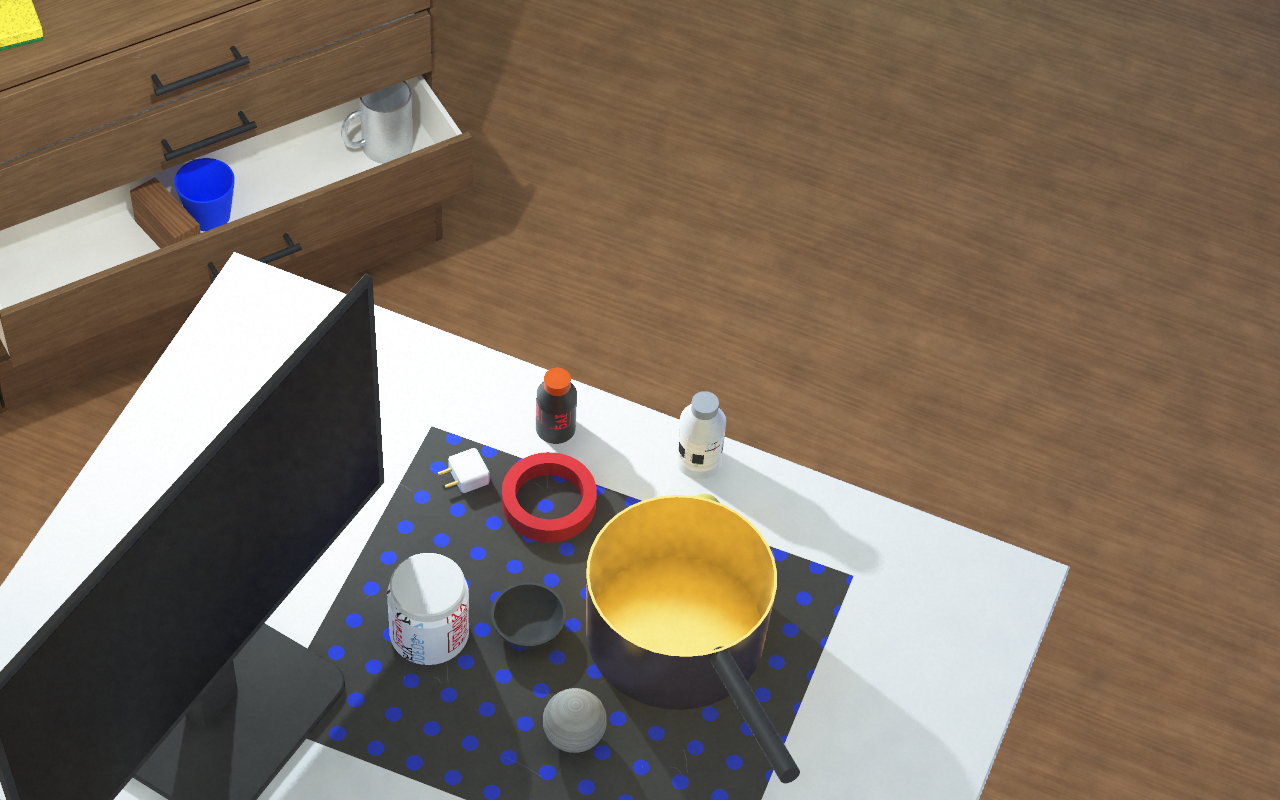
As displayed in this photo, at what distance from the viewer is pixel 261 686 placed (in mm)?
2664

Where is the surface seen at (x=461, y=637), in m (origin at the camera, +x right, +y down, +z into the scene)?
(-0.189, 0.252, 2.686)

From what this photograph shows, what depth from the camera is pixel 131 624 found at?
233.1cm

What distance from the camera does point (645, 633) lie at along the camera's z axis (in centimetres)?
273.2

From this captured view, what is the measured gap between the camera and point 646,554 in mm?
2780

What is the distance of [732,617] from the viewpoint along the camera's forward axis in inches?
108.25

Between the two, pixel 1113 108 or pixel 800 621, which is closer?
pixel 800 621

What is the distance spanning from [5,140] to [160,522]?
1.34 meters

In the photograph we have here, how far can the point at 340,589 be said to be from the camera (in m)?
2.75

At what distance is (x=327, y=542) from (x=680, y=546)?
1.283ft

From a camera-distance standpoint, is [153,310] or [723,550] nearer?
[723,550]

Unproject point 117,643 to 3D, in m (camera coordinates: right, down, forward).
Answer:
(-0.479, 0.223, 2.324)

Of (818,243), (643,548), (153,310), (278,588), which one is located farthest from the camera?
(818,243)

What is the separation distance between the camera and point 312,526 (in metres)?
2.60

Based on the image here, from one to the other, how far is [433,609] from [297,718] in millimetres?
185

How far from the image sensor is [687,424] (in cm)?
280.1

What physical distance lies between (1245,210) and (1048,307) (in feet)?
1.38
